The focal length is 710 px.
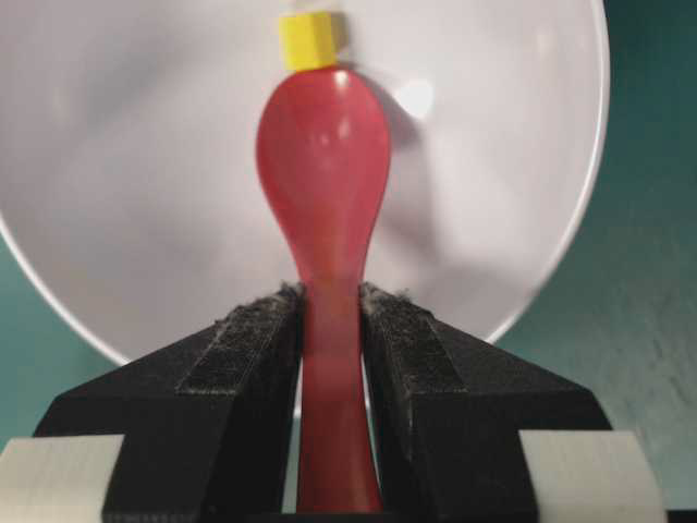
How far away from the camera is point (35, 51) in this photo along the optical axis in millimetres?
189

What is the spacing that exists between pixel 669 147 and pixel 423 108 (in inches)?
2.95

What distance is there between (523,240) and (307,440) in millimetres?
67

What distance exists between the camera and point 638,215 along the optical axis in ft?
0.706

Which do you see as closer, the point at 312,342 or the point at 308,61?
the point at 312,342

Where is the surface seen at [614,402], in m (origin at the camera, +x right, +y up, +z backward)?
(0.089, -0.043, -0.233)

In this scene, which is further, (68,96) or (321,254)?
(68,96)

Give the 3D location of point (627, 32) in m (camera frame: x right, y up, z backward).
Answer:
(0.081, 0.069, -0.203)

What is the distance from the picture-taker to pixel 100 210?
202 mm

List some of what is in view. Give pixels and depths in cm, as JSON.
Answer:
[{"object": "yellow hexagonal prism block", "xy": [312, 39], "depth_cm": 19.4}, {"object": "bowl", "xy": [132, 197], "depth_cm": 20.8}]

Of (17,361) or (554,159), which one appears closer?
(554,159)

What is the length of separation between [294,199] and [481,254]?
0.049 meters

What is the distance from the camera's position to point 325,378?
0.504 feet

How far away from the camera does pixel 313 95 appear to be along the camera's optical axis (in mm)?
192

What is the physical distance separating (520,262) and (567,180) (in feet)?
0.069

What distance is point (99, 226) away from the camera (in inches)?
7.88

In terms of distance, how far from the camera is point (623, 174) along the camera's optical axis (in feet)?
0.698

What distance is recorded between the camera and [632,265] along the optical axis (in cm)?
22.0
